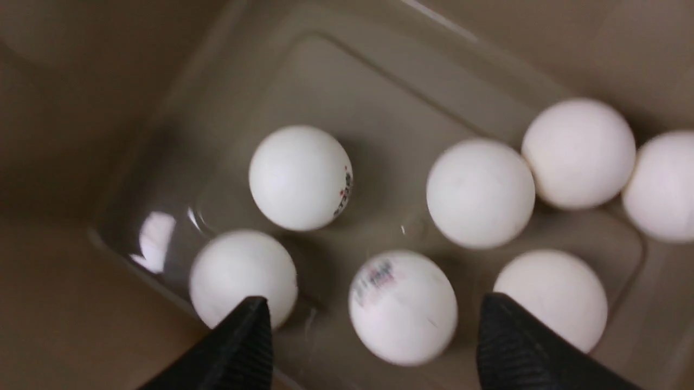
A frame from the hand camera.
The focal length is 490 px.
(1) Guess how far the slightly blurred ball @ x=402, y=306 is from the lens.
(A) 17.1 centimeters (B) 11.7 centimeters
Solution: (A)
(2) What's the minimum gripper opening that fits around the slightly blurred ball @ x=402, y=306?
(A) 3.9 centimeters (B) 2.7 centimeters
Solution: (A)
